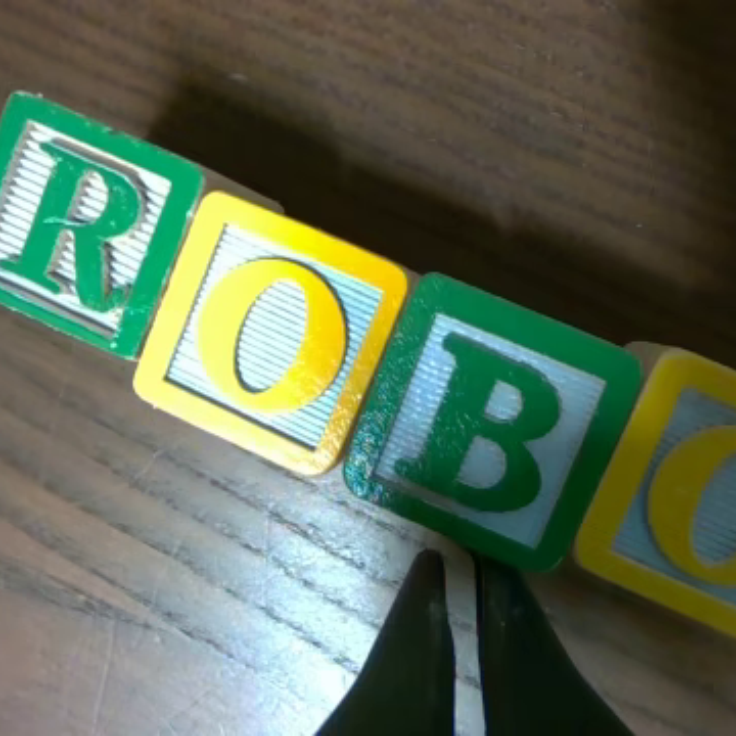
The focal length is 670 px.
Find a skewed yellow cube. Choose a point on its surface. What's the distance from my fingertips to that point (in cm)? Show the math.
Where the fingertips would meet: at (443, 608), depth ~ 9.5 cm
Skewed yellow cube: at (281, 303), depth ~ 8.5 cm
Ahead = object depth - fingertip depth = 8.5 - 9.5 = -1.0 cm
Right of the fingertips ~ -2.1 cm
Down from the fingertips ~ -4.3 cm
Straight-line distance = sqrt(ahead**2 + right**2 + down**2) = sqrt((-1.0)**2 + (-2.1)**2 + (-4.3)**2) = 4.9 cm
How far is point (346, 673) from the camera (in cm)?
11.8
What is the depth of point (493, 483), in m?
0.083
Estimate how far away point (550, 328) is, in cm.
8.1
